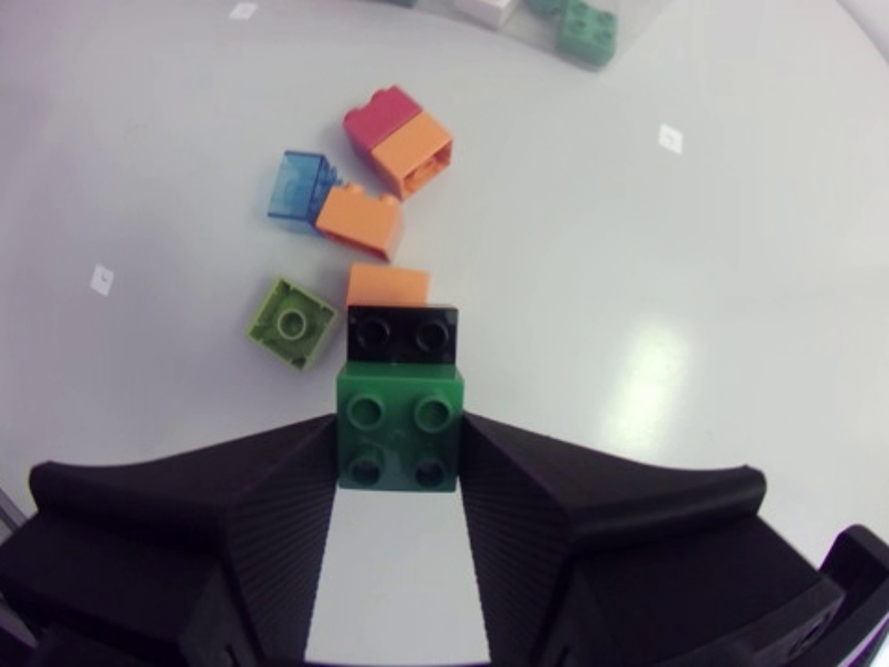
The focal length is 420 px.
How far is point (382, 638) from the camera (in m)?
0.185
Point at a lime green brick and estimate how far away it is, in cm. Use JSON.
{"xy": [291, 317], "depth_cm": 18.3}
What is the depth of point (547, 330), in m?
0.191
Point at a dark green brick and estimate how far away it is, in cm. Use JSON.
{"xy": [402, 432], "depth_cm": 9.4}
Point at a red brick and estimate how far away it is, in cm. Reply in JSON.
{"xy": [380, 123], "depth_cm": 17.0}
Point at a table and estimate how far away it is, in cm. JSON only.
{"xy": [717, 276], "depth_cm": 18.7}
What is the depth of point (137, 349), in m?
0.203
